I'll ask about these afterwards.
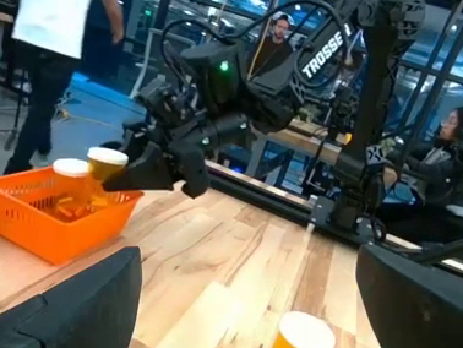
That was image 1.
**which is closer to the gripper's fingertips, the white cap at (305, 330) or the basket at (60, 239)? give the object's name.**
The white cap.

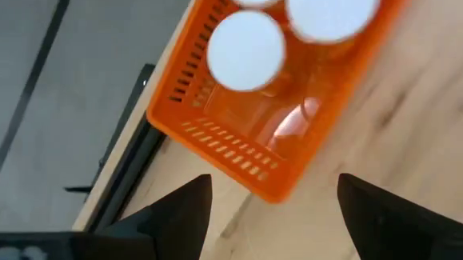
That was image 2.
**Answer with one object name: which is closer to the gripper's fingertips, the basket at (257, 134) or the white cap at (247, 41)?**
The white cap.

